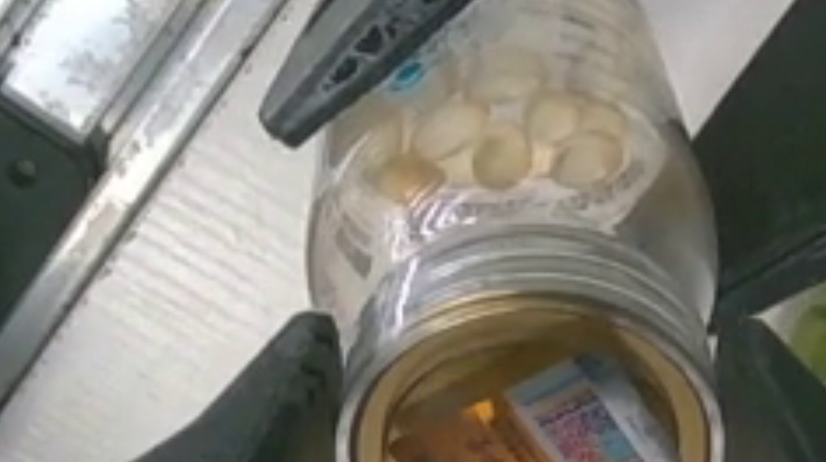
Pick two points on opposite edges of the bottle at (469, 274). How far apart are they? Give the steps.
Real size ≈ 4.7 cm
Endpoints: (316, 298), (710, 237)
Size in pixels = √((710 − 316)² + (298 − 237)²) = 399 px
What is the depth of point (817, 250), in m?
0.171
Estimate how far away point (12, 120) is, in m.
0.305
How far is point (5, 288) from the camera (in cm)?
31.4
